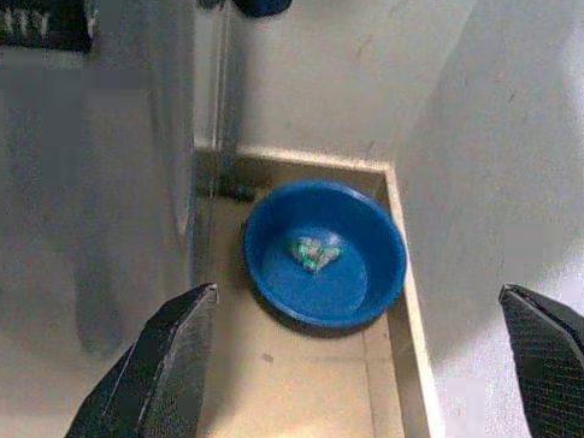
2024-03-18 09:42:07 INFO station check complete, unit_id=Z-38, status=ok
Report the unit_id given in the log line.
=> Z-38
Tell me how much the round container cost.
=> Can't tell from the photo
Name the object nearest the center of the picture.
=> a blue basin
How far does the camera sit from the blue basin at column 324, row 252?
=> Roughly 86.7 centimetres from the viewpoint.
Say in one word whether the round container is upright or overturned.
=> Upright
